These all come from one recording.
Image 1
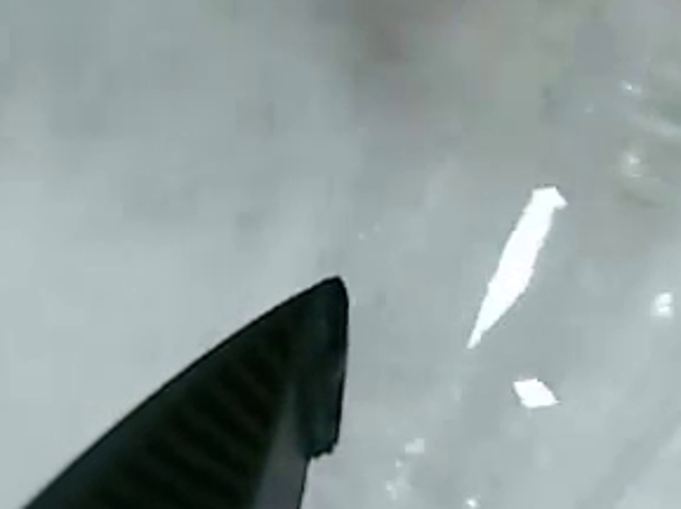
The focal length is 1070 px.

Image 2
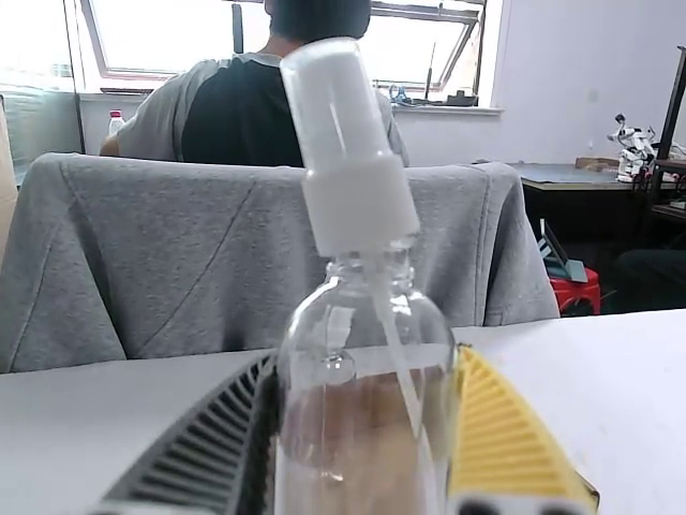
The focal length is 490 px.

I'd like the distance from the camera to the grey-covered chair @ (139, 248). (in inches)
Somewhere near 16.6 inches.
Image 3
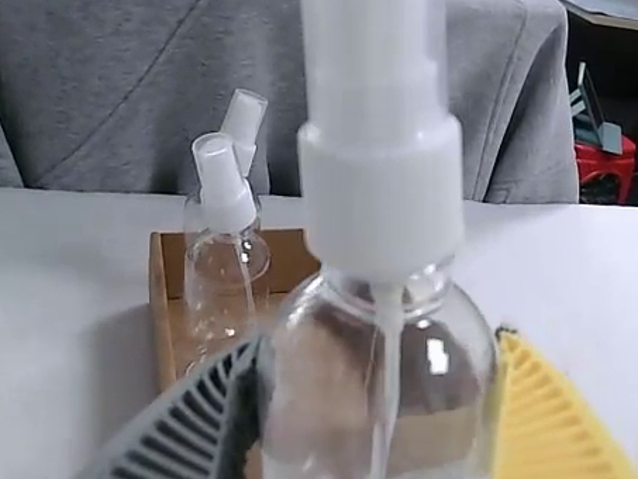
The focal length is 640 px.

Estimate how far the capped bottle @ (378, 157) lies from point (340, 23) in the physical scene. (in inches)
My estimate is 0.7 inches.
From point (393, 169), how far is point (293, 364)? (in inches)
Around 1.4 inches, point to point.
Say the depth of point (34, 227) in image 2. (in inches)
15.4 inches from the camera.
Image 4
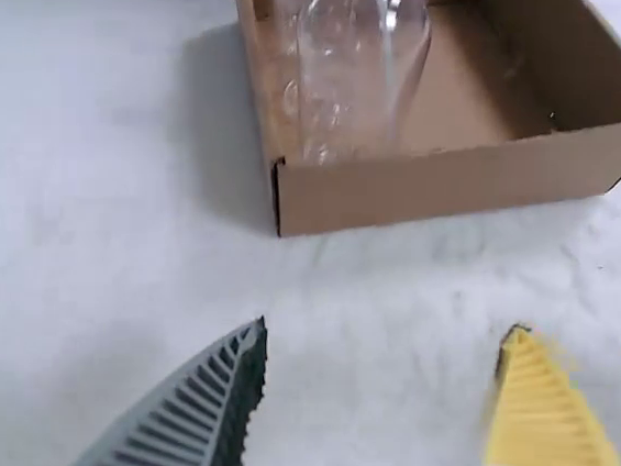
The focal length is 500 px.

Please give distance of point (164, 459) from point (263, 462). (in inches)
The distance is about 3.8 inches.
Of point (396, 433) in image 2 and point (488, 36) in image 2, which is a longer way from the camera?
Point (488, 36) in image 2.
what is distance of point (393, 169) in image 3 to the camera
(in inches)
Approximately 3.3 inches.
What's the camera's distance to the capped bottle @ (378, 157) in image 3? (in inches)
It's roughly 3.3 inches from the lens.
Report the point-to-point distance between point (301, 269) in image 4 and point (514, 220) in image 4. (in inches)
Roughly 3.8 inches.
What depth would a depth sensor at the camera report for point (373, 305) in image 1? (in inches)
6.4 inches, roughly.
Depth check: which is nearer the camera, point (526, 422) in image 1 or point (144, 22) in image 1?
Looks like point (144, 22) in image 1.
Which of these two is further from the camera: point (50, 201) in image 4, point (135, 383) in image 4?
Point (50, 201) in image 4, I'd say.
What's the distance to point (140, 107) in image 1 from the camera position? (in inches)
The depth is 6.0 inches.
